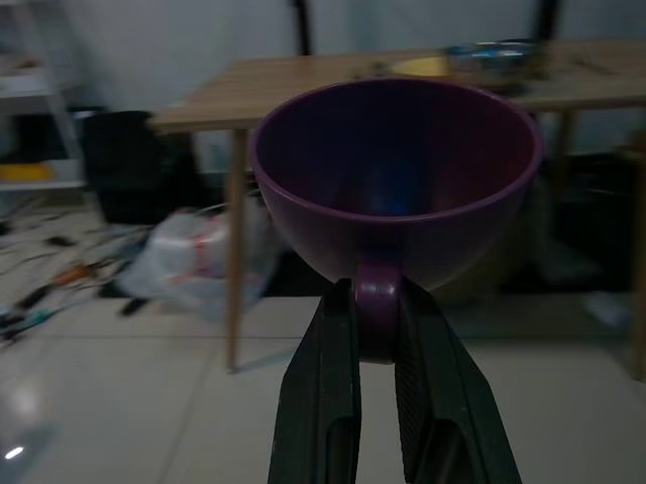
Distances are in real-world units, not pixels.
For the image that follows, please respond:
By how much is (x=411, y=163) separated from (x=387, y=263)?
0.074 metres

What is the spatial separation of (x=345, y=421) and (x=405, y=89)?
11.6cm

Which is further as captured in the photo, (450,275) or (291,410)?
(450,275)

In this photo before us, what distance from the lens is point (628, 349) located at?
3.482 ft

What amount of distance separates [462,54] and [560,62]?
317 mm

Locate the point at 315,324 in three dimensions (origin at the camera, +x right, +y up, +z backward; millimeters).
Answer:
(-1, -19, -88)

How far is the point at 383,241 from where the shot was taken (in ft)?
0.318

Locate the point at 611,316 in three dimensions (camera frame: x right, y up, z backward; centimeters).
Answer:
(78.2, -21.8, -110.1)

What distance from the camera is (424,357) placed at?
2.93 inches

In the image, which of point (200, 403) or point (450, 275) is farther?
point (200, 403)

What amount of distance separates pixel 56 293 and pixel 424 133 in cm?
168.7

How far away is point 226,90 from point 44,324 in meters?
1.054

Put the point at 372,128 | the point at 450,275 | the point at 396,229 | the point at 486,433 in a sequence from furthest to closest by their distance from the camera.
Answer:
the point at 372,128, the point at 450,275, the point at 396,229, the point at 486,433

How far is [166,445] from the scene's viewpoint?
96.0cm

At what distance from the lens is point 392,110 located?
147mm

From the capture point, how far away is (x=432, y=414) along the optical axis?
0.218 feet

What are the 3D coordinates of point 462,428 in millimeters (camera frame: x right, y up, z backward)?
(22, -30, -63)

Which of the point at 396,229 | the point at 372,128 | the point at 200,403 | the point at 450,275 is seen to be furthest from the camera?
the point at 200,403

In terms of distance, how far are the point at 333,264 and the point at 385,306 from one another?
0.081 feet

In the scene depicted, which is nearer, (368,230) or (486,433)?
(486,433)

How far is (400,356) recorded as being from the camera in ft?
0.285

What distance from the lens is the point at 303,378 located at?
2.85 inches

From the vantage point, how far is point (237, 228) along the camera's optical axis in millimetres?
931
